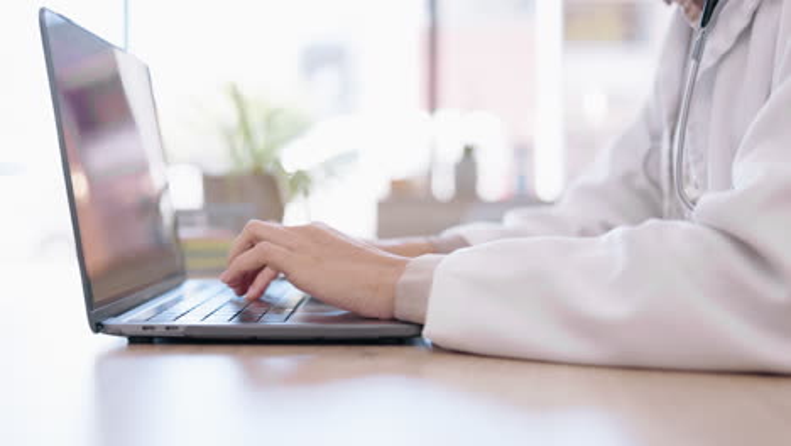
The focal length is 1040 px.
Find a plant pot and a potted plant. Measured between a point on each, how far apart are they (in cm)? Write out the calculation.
Plant pot: pixel (245, 195), depth: about 154.5 cm
Potted plant: pixel (259, 157), depth: about 159.0 cm
Gap in the image plane: about 6.0 cm
Depth gap = 159.0 - 154.5 = 4.5 cm
Distance = sqrt(gap in the image plane^2 + depth gap^2) = sqrt(6.0^2 + 4.5^2) = 7.5 cm
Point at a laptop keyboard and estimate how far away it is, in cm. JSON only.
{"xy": [225, 306], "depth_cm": 74.7}
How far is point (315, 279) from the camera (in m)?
0.693
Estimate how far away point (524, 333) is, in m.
0.634
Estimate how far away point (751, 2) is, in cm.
75.2
